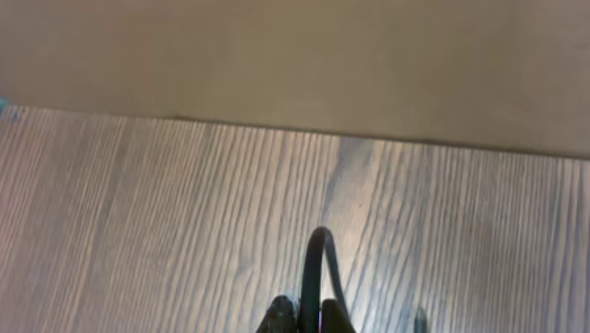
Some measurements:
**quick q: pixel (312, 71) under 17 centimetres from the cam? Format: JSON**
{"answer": false}

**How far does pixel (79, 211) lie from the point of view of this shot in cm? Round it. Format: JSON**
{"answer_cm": 41}

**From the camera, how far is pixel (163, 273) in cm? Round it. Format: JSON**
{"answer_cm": 37}

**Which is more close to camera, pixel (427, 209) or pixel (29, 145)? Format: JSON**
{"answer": "pixel (427, 209)"}

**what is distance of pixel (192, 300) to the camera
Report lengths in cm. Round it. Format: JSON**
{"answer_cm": 35}

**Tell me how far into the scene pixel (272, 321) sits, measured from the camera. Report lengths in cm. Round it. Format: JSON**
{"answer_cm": 8}

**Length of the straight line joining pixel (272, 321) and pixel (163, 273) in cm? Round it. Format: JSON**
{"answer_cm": 31}

